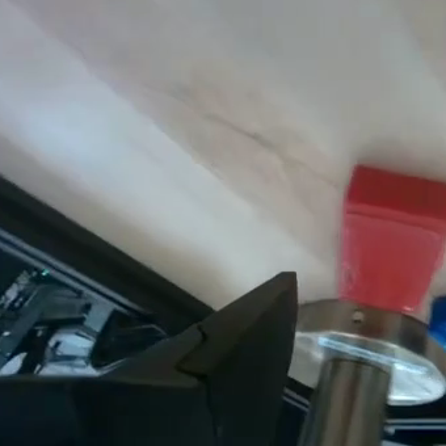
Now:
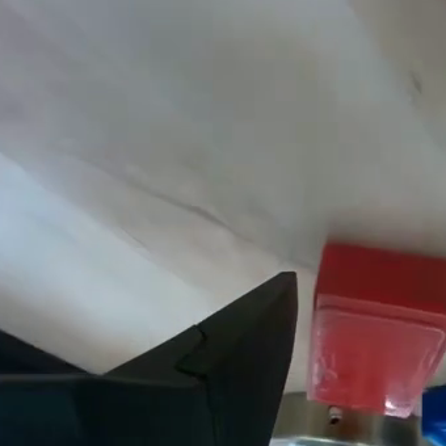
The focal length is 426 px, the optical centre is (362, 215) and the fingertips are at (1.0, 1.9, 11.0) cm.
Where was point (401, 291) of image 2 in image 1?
[409, 201]
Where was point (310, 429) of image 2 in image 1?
[338, 326]
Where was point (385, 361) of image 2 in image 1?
[396, 261]
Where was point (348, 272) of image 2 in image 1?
[369, 186]
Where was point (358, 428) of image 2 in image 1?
[377, 327]
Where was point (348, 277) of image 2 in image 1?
[369, 190]
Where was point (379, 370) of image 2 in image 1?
[393, 270]
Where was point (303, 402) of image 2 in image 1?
[332, 304]
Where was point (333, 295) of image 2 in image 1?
[357, 203]
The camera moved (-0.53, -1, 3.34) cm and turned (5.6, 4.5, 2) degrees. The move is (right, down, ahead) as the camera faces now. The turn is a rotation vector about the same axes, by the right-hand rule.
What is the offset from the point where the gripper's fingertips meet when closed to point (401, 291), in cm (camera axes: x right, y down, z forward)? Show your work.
Match in image 1: (409, 201)
Lens distortion: small
Without the rotation = (409, 201) rotated by (-5.6, -4.5, -2) degrees = (376, 242)
Shift in y = 242 - 291 = -49 px
Pixels from centre = 242 - 215 = 27 px
Depth = (focal length * move down - pixels from centre * move ahead) / shift = (426 * (-1) - 27 * 3.34) / (-49) = (-426 - 90.18) / (-49) = -516.18 / (-49) = 10.5 cm
Right of the camera = (x - centre x) * depth / focal length = (401 - 362) * 10.5 / 426 = 1.0 cm
Down from the camera = (y - centre y) * depth / focal length = (291 - 215) * 10.5 / 426 = 1.9 cm
Offset = (right, down, depth) - fingertips = (1.0, 1.9, 10.5) - (1.0, 1.9, 11.0) = (0.0, 0.0, -0.5) cm
Between the fingers? yes
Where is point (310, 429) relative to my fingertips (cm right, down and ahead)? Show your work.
Match in image 1: (338, 326)
Lens distortion: small
Without the rotation = (338, 326) rotated by (-5.6, -4.5, -2) degrees = (308, 374)
Shift in y = 374 - 429 = -55 px
Pixels from centre = 374 - 215 = 159 px
Depth = (focal length * move down - pixels from centre * move ahead) / shift = (426 * (-1) - 159 * 3.34) / (-55) = (-426 - 531.06) / (-55) = -957.06 / (-55) = 17.4 cm
Right of the camera = (x - centre x) * depth / focal length = (310 - 362) * 17.4 / 426 = -2.1 cm
Down from the camera = (y - centre y) * depth / focal length = (429 - 215) * 17.4 / 426 = 8.7 cm
Offset = (right, down, depth) - fingertips = (-2.1, 8.7, 17.4) - (1.0, 1.9, 11.0) = (-3.1, 6.8, 6.4) cm
Between the fingers? no
